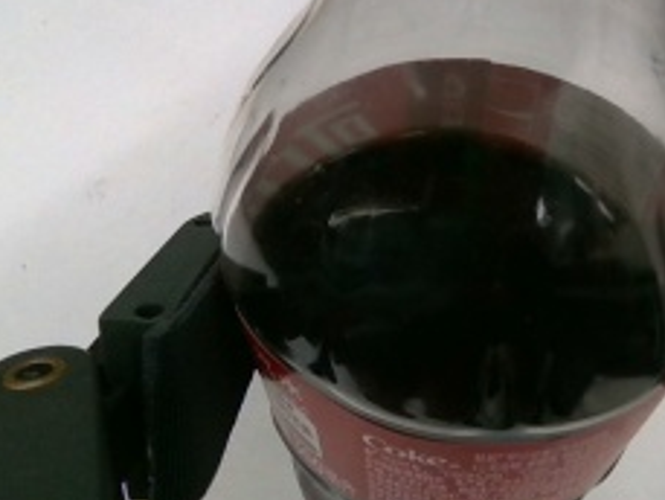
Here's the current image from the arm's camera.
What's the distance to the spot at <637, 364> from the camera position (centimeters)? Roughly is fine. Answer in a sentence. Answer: In camera coordinates, the spot at <637, 364> has a depth of 7 centimeters.
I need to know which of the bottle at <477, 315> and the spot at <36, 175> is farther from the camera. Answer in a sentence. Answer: Given the bottle at <477, 315> and the spot at <36, 175>, the farther one from the lens is the spot at <36, 175>.
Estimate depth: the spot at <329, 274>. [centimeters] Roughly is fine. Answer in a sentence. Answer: The spot at <329, 274> has a depth from the camera of 7 centimeters.
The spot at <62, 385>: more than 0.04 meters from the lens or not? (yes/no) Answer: yes
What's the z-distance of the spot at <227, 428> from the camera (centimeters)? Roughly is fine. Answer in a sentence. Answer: Relative to the camera, the spot at <227, 428> sits at a depth of 9 centimeters.
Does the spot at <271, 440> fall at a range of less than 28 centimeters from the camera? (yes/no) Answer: yes
